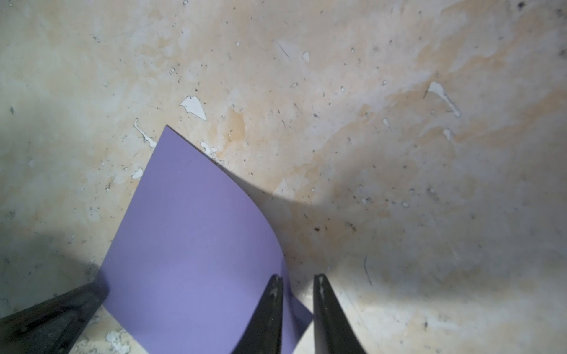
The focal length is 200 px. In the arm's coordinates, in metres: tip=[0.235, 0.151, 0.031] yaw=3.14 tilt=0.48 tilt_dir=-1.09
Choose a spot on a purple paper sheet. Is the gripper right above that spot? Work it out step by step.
Purple paper sheet: at (193, 258)
Going straight down, the gripper lands at: (293, 285)
Error right in the picture ≈ -0.078 m
Error up in the picture ≈ -0.007 m, after correcting for the viewing angle (in raw pixels, the point is above the landing spot)
Picture right, in the arm's axes = (cos(yaw), sin(yaw)) = (cos(3.14), sin(3.14)) = (-1.000, 0.002)
Picture up, in the arm's axes = (-sin(yaw), cos(yaw)) = (-0.002, -1.000)
Move = error right * picture right + error up * picture up = -0.078 * (-1.000, 0.002) + (-0.007) * (-0.002, -1.000) = (0.078, 0.007) m
New position = tip + move = (0.235, 0.151) + (0.078, 0.007) = (0.313, 0.158) m
Length of the move = sqrt(0.078^2 + 0.007^2) = 0.078 m
Lined up (within 0.02 m)? 0.078 >= 0.02, so no
